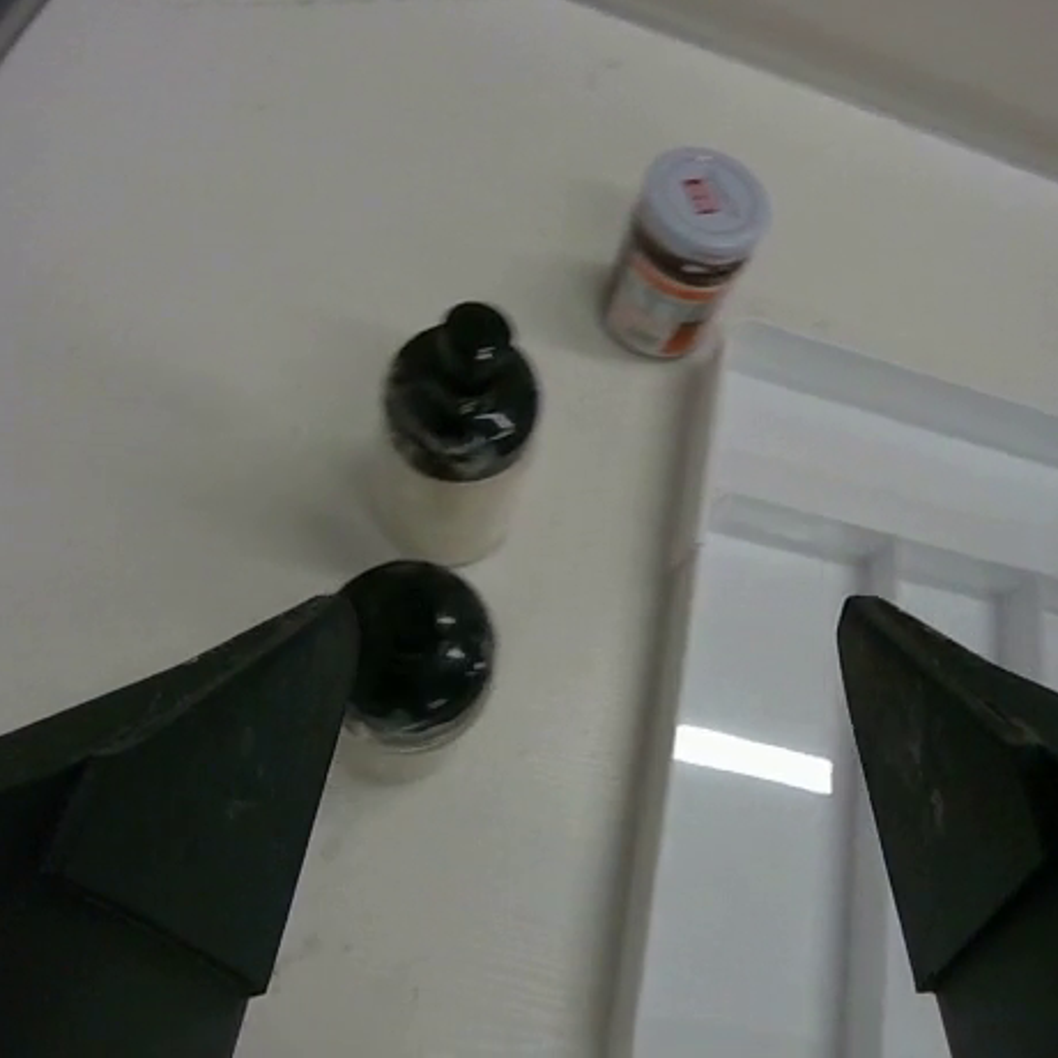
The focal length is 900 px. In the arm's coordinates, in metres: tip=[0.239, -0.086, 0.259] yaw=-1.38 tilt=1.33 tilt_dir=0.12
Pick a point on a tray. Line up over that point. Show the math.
Tray: pixel (852, 472)
Where the gripper would land: (447, 809)
Offset right in the picture ~ 0.201 m
Offset up in the picture ~ 0.179 m
Picture right, in the arm's axes = (cos(yaw), sin(yaw)) = (cos(-1.38), sin(-1.38)) = (0.190, -0.982)
Picture up, in the arm's axes = (-sin(yaw), cos(yaw)) = (0.982, 0.190)
Move = offset right * picture right + offset up * picture up = 0.201 * (0.190, -0.982) + 0.179 * (0.982, 0.190) = (0.214, -0.163) m
New position = tip + move = (0.239, -0.086) + (0.214, -0.163) = (0.453, -0.249) m
Length of the move = sqrt(0.214**2 + (-0.163)**2) = 0.269 m
Lined up already (within 0.02 m)? 0.269 >= 0.02, so no
